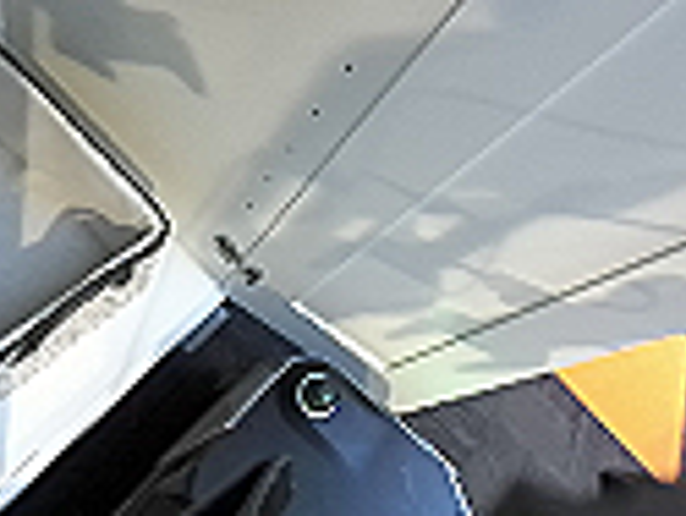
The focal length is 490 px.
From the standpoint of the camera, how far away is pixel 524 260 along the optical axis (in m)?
0.475

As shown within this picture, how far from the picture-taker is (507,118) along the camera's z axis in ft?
1.280

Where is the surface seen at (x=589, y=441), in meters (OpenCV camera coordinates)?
(0.652, 0.485, 1.274)

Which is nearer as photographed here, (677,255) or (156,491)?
(677,255)

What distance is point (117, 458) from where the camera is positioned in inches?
28.75

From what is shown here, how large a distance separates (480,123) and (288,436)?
414mm

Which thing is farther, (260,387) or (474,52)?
(260,387)

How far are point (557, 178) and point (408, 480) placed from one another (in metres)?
0.424

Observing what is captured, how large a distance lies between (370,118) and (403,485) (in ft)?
1.479

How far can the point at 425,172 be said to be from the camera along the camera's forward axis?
45.9 cm

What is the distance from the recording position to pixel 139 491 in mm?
571

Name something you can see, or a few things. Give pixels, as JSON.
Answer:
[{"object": "open white bin", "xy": [19, 233]}]

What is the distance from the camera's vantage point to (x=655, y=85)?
0.329 meters

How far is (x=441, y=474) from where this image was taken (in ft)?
2.119

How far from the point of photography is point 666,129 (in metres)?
0.344

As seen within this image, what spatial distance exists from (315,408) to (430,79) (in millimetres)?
407

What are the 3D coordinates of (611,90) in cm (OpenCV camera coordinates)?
(18.8, -11.7, 34.4)

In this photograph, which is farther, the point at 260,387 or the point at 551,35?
the point at 260,387
